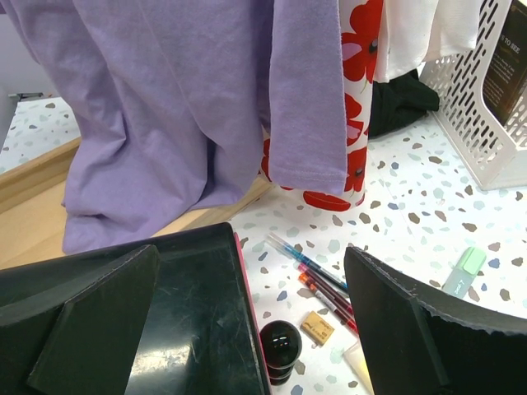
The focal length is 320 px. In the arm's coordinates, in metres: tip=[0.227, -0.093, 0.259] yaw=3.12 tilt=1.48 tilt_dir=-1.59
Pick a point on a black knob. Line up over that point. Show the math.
Black knob: at (281, 343)
Going straight down, the gripper lands at: (255, 302)
Gap right in the picture: about 0.016 m
Gap up in the picture: about -0.020 m
Picture right, in the arm's axes = (cos(yaw), sin(yaw)) = (cos(3.12), sin(3.12)) = (-1.000, 0.022)
Picture up, in the arm's axes = (-sin(yaw), cos(yaw)) = (-0.022, -1.000)
Move = gap right * picture right + gap up * picture up = 0.016 * (-1.000, 0.022) + (-0.020) * (-0.022, -1.000) = (-0.016, 0.020) m
Goal = tip + move = (0.227, -0.093) + (-0.016, 0.020) = (0.211, -0.073) m
Distance to move = sqrt((-0.016)^2 + 0.020^2) = 0.026 m
Lined up to begin with (within 0.02 m)? 0.026 >= 0.02, so no
